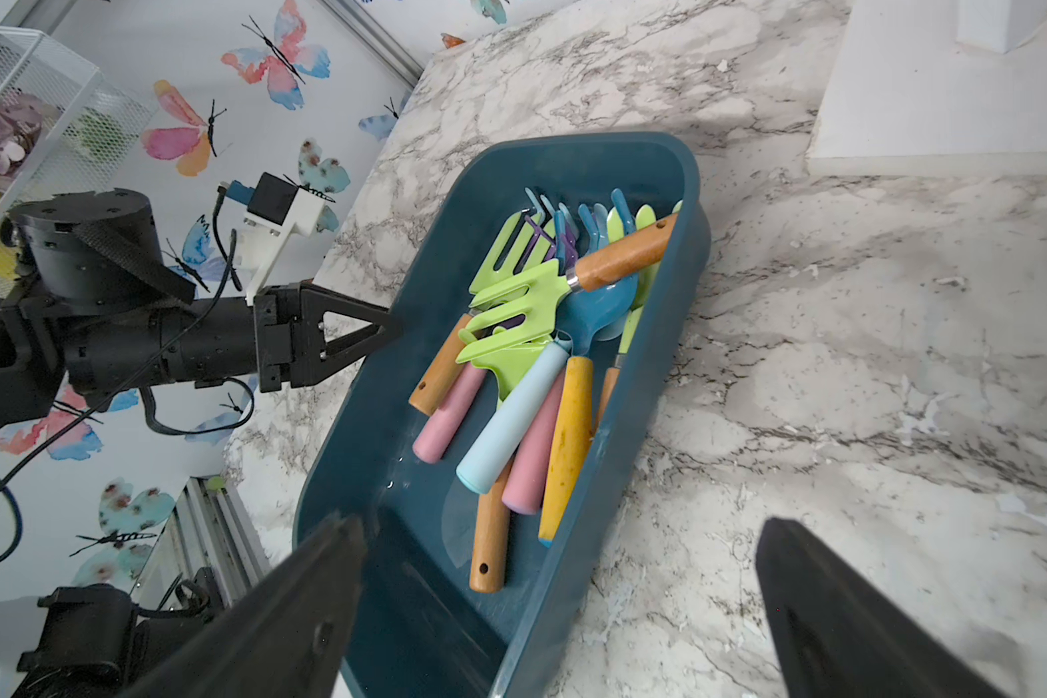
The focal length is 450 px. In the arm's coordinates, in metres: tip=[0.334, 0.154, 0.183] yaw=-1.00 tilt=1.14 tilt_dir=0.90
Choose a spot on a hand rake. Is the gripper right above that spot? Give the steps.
Hand rake: at (529, 296)
Going straight down, the gripper lands at: (758, 581)
Error right in the image ≈ -0.113 m
Error up in the image ≈ 0.169 m
Image right, in the arm's axes = (cos(yaw), sin(yaw)) = (cos(-1.00), sin(-1.00)) = (0.540, -0.841)
Image up, in the arm's axes = (-sin(yaw), cos(yaw)) = (0.841, 0.540)
Move = error right · image right + error up · image up = -0.113 · (0.540, -0.841) + 0.169 · (0.841, 0.540) = (0.081, 0.186) m
New position = tip + move = (0.334, 0.154) + (0.081, 0.186) = (0.415, 0.340) m
Length of the move = √(0.081² + 0.186²) = 0.203 m
Lined up (within 0.02 m)? 0.203 ≥ 0.02, so no
